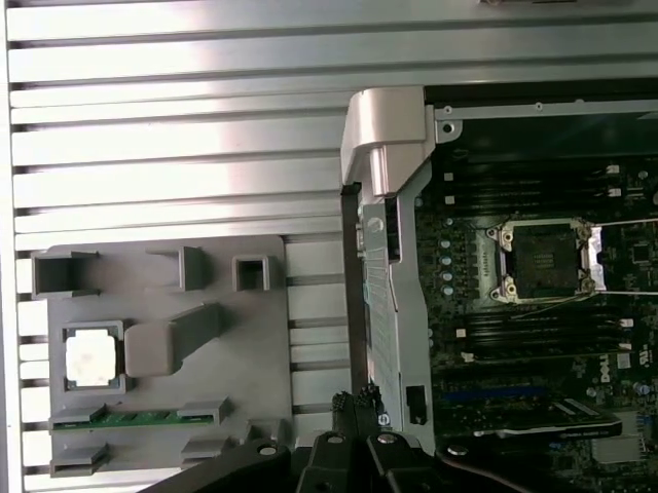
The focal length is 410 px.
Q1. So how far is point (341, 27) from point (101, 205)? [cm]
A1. 28.4 cm

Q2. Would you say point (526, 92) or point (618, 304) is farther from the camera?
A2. Point (618, 304)

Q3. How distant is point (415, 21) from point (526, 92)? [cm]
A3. 22.1 cm

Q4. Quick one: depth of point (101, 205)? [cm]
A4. 38.0 cm

